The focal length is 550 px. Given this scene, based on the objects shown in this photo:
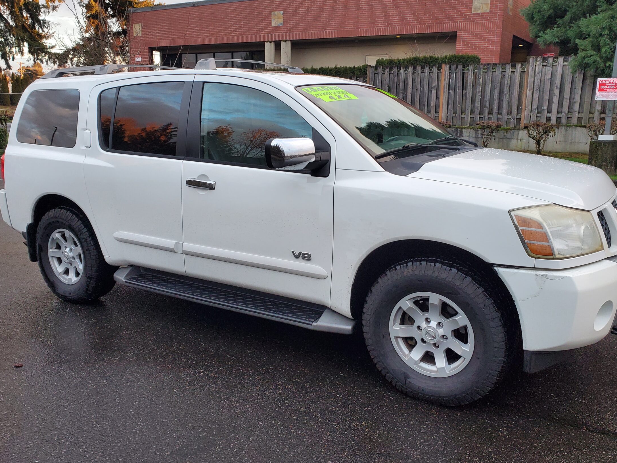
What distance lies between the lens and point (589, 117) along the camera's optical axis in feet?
47.6

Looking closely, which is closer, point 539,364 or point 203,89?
point 539,364

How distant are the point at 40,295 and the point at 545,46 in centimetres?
1781

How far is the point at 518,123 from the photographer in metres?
15.3

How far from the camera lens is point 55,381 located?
131 inches

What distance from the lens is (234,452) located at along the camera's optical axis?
2.63 m

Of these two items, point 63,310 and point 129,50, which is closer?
point 63,310

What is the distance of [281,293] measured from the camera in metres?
3.44

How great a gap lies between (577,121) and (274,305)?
13836 mm

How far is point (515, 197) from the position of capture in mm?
2699

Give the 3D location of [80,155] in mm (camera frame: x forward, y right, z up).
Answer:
(4214, -1750, 583)

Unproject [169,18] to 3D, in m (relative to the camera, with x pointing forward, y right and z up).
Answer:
(25.35, -6.46, 9.91)

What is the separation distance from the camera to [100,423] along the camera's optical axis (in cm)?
287

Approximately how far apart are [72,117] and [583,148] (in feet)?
44.4

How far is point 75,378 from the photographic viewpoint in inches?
132

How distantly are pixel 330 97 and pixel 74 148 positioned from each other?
6.92 ft

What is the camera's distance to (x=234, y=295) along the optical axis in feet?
12.0

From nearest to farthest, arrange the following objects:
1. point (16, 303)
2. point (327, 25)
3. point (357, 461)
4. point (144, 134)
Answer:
point (357, 461) < point (144, 134) < point (16, 303) < point (327, 25)

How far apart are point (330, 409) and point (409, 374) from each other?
475 mm

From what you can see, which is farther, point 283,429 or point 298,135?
point 298,135

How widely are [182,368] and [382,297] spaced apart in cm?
138

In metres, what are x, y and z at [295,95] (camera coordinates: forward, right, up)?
(3.35, -0.08, 0.84)

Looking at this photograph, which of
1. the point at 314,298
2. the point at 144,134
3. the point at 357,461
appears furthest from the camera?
the point at 144,134
